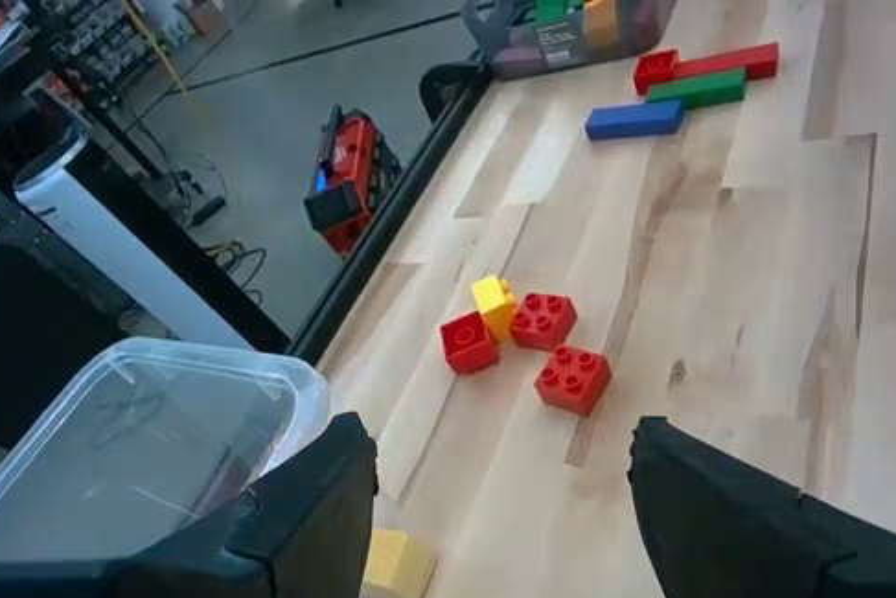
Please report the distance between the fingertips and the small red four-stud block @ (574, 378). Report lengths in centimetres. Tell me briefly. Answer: Distance is 23.7 cm.
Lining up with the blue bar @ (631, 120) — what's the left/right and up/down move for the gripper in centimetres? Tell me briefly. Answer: Just 13.5 cm to the right and 5.6 cm up.
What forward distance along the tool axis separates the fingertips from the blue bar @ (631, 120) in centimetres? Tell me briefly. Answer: Something like 41.4 cm.
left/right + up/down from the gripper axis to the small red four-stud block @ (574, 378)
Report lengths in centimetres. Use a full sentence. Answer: The gripper should go 6.0 cm to the right and 8.2 cm down.
